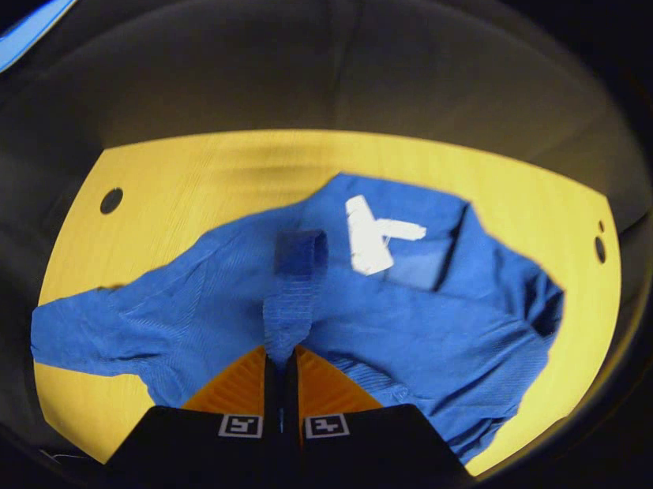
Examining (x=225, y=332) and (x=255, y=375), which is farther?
(x=225, y=332)

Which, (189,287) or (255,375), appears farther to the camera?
(189,287)

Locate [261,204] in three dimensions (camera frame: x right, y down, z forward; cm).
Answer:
(-7.4, -5.3, 28.5)

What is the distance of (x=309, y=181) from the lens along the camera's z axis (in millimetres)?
295

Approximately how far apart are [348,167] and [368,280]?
0.160m

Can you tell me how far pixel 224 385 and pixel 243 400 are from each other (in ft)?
0.049

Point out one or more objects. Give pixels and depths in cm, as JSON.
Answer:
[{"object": "blue shirt", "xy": [407, 324], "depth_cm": 21.7}]

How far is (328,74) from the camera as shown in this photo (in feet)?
0.682

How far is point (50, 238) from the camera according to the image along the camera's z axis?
12.71 inches

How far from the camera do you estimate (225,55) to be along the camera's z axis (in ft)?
0.559

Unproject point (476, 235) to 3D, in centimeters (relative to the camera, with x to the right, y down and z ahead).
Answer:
(16.5, -1.0, 24.1)

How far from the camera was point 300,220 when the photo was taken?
26.0cm

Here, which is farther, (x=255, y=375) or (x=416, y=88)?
(x=416, y=88)

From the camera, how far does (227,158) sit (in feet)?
1.040

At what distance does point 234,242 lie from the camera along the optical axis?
0.256 meters

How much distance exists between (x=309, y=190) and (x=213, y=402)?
0.261 metres

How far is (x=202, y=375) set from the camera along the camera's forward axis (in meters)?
0.200

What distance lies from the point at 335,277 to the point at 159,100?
1.096ft
